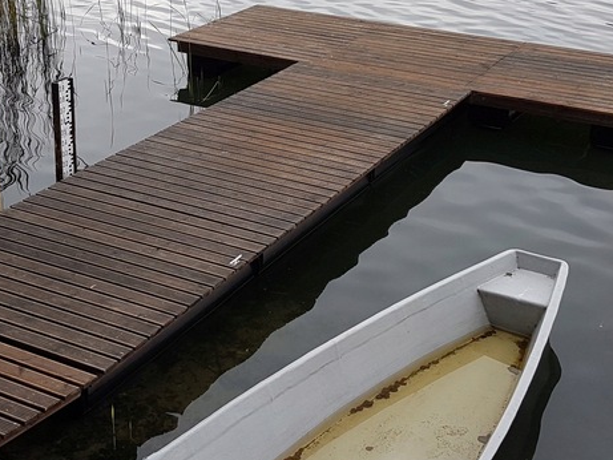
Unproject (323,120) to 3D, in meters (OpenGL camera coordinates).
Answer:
(0.12, 0.80, -6.71)

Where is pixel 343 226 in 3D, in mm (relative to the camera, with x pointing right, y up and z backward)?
(241, 27, -6081)

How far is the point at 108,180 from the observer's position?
5.73 metres

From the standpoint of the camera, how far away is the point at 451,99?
714 cm

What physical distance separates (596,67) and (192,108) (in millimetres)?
3441

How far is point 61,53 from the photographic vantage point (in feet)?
29.1

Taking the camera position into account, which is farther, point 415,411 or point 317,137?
point 317,137

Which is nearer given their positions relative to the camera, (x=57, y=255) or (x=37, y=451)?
(x=37, y=451)

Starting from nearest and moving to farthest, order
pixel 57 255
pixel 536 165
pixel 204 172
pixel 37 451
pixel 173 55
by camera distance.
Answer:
pixel 37 451 < pixel 57 255 < pixel 204 172 < pixel 536 165 < pixel 173 55

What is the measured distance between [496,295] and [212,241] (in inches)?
59.5

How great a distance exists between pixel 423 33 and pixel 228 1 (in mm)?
2658

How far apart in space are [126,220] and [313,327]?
3.98 ft

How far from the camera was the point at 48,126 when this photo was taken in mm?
7492

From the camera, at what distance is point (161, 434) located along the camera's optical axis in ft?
13.5

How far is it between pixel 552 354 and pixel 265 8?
5.68m

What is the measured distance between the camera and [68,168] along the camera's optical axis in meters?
6.54

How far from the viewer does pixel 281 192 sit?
219 inches

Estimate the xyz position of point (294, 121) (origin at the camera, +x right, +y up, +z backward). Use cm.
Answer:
(-9, 79, -669)

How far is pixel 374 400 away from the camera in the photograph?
4.09m

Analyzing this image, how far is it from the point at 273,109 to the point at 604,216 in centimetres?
247

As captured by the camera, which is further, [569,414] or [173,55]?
[173,55]

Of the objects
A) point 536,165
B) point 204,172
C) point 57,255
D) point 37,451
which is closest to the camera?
point 37,451

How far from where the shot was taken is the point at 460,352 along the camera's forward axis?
4.46 m
